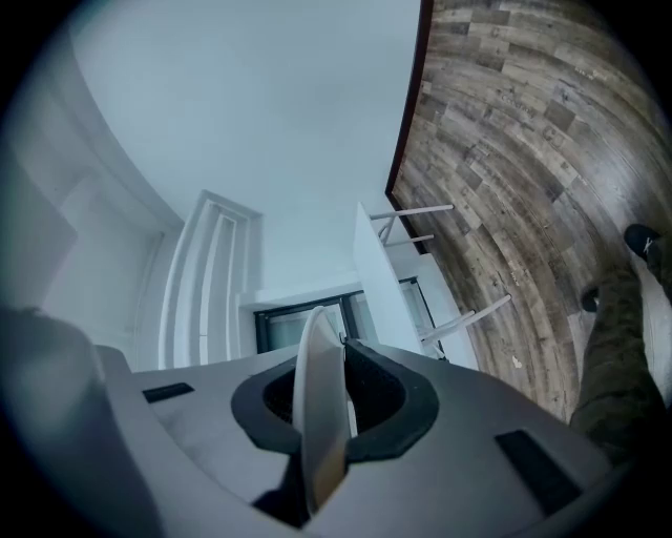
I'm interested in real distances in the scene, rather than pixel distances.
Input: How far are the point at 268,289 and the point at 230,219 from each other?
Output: Just about 1.02 metres.
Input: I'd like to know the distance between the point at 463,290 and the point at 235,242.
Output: My estimate is 2.16 metres.
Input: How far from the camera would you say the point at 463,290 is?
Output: About 1.03 metres from the camera.
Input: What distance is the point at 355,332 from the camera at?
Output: Estimated at 1.38 metres.
